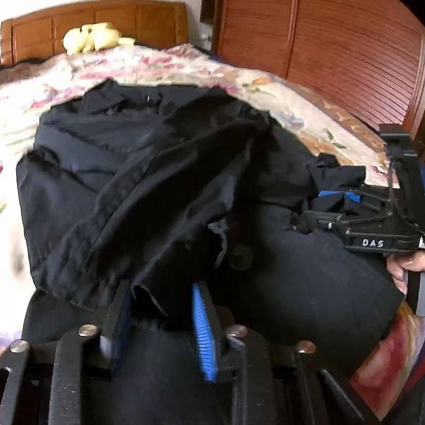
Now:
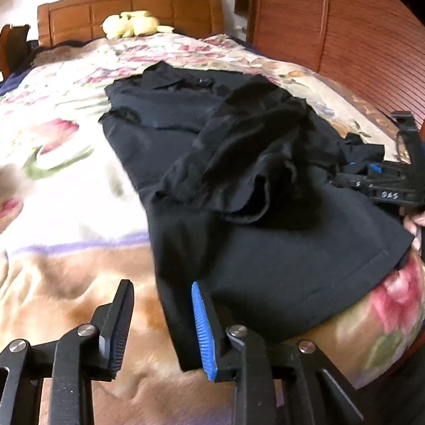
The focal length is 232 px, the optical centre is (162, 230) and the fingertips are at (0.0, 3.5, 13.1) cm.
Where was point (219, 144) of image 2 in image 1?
[125, 199]
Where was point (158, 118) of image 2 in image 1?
[78, 158]
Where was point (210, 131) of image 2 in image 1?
[119, 177]
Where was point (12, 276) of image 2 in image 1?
out of view
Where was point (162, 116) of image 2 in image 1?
[83, 155]
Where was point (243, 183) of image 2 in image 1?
[149, 262]
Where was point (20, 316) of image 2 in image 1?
out of view
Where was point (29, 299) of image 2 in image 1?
out of view
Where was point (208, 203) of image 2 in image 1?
[93, 300]
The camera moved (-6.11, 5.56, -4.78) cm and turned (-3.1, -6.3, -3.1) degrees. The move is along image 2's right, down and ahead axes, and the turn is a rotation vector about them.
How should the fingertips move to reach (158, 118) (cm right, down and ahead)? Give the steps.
Match in image 1: (78, 158)
Lens distortion: too large to triangulate
Estimated depth ~ 29.6 cm
Right of the camera ~ -0.5 cm
Down from the camera ~ -15.7 cm
From the fingertips = (right, down, depth) - fingertips = (-0.5, -15.7, 29.6) - (0.0, 3.5, 13.1) = (-0.5, -19.2, 16.5) cm
Between the fingers? no
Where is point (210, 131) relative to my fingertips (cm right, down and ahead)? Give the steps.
Match in image 1: (119, 177)
Lens distortion: too large to triangulate
Estimated depth ~ 21.7 cm
Right of the camera ~ 5.0 cm
Down from the camera ~ -10.2 cm
From the fingertips = (right, down, depth) - fingertips = (5.0, -10.2, 21.7) - (0.0, 3.5, 13.1) = (5.0, -13.7, 8.6) cm
Between the fingers? no
